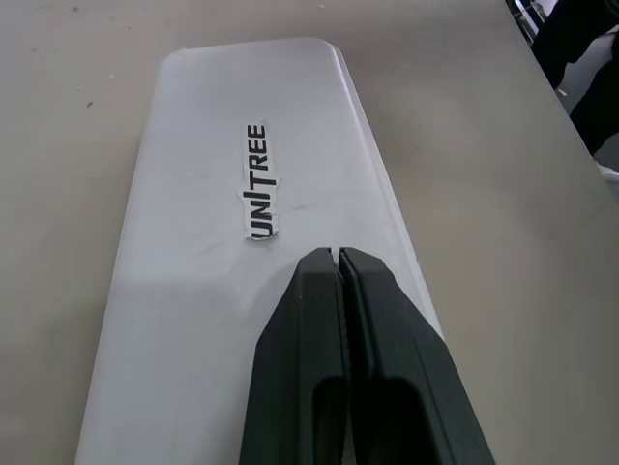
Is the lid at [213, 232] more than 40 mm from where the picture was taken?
Yes.
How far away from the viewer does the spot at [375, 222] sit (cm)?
Depth: 11 cm.
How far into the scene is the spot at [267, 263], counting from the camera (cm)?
10 cm, roughly.
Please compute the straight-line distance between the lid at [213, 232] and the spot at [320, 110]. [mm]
roughly 62 mm
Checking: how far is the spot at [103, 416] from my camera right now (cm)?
Close to 8 cm.
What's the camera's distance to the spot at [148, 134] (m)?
The spot at [148, 134] sits about 0.13 m away.
